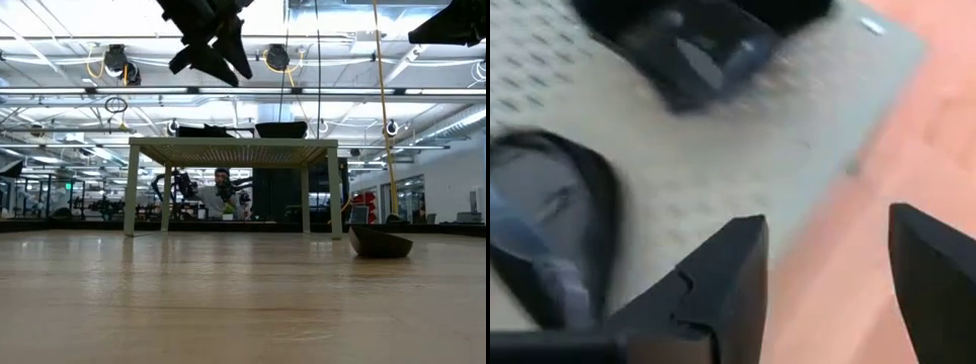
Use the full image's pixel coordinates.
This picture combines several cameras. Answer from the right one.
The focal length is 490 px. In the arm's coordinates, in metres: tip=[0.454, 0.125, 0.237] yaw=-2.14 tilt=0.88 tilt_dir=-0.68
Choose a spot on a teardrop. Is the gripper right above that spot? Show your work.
Teardrop: pixel (538, 210)
Going straight down, the gripper lands at: (747, 350)
Error right in the image ≈ -0.084 m
Error up in the image ≈ 0.024 m
Image right, in the arm's axes = (cos(yaw), sin(yaw)) = (cos(-2.14), sin(-2.14)) = (-0.539, -0.842)
Image up, in the arm's axes = (-sin(yaw), cos(yaw)) = (0.842, -0.539)
Move = error right × image right + error up × image up = -0.084 × (-0.539, -0.842) + 0.024 × (0.842, -0.539) = (0.065, 0.058) m
Target = tip + move = (0.454, 0.125) + (0.065, 0.058) = (0.519, 0.183) m
Distance to move = √(0.065² + 0.058²) = 0.087 m
Lined up (within 0.02 m)? 0.087 ≥ 0.02, so no
